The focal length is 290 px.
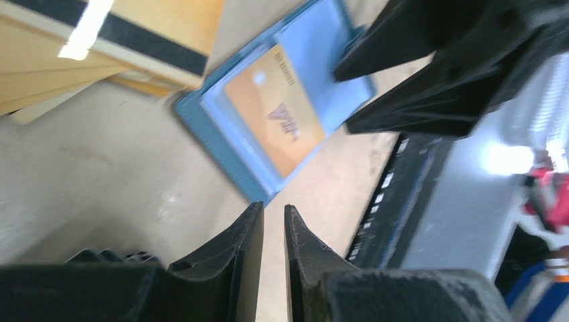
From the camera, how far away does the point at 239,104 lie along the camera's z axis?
19.3 cm

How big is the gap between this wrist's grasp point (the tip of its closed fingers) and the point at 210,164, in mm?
75

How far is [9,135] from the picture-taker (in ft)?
0.45

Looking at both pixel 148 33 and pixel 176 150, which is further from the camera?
pixel 176 150

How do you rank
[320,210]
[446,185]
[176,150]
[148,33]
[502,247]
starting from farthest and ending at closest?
[502,247], [446,185], [320,210], [176,150], [148,33]

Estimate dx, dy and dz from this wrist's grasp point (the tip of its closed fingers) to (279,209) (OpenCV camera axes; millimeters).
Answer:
(0, 16, 101)

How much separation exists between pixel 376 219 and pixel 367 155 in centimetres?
8.3

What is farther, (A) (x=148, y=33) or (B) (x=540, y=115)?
(B) (x=540, y=115)

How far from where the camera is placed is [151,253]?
7.42 inches

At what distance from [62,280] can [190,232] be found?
0.592 feet

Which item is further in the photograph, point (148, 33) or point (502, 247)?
point (502, 247)

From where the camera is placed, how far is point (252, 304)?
104 mm

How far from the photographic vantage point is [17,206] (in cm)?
14.3

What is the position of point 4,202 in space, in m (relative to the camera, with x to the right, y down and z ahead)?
(-0.140, 0.019, 0.140)

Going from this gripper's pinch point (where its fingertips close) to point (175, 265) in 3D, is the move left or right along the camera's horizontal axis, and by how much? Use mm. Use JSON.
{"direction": "left", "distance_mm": 21}

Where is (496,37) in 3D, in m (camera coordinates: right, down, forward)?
(0.089, -0.054, 0.122)

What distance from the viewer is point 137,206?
0.583ft

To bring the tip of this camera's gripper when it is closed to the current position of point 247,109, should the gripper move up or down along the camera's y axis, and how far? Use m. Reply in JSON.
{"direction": "up", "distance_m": 0.061}

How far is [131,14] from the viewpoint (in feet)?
0.43

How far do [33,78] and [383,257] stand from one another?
366 millimetres

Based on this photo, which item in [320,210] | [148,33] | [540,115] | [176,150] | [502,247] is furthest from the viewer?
[502,247]

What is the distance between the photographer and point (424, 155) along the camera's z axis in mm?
374

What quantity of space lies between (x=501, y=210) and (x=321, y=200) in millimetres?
565

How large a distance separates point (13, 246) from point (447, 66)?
0.24 metres

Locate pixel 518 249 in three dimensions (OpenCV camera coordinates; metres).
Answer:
(0.723, 0.270, 0.898)

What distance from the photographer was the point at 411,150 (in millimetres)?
355

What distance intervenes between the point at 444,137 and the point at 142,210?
20.4cm
